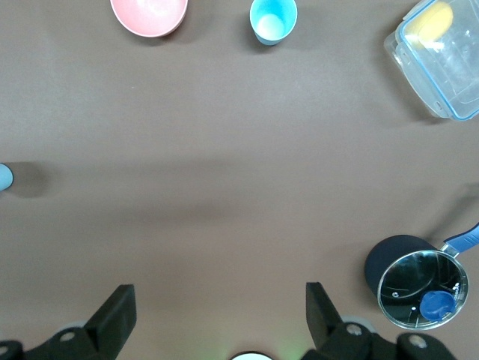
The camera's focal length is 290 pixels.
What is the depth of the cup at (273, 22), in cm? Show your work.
Physical size ~ 7.9 cm
Opposite edges: (251, 22), (295, 22)
Apparent size = 295 - 251 = 44 px
Depth = focal length * physical size / apparent size = 290 * 7.9 / 44 = 52.1 cm
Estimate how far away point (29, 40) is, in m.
0.561
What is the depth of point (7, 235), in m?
0.650
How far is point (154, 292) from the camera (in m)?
0.668
